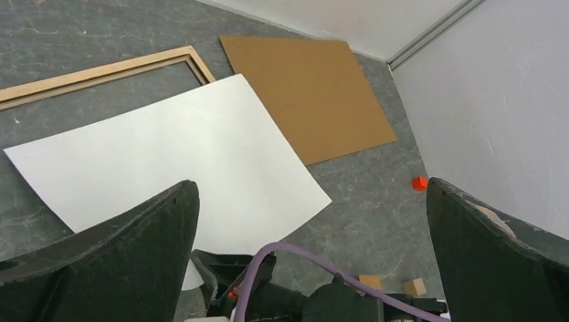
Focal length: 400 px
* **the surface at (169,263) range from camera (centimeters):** 12.4
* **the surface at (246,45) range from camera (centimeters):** 82.3
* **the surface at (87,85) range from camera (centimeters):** 60.0
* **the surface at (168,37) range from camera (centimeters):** 72.1
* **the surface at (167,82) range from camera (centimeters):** 68.1
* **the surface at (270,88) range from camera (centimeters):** 81.2
